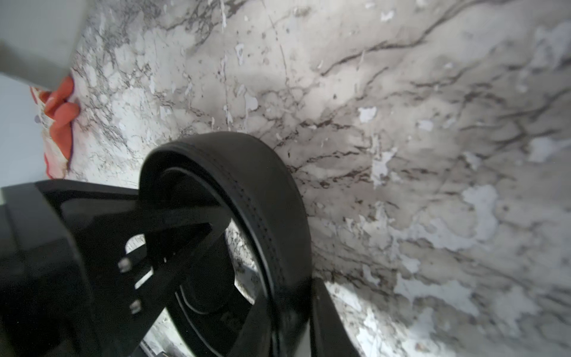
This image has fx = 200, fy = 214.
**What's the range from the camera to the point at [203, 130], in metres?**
0.138 m

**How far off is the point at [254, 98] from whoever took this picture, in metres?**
0.109 m

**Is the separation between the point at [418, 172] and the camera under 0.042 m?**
No

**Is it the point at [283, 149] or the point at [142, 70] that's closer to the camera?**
The point at [283, 149]

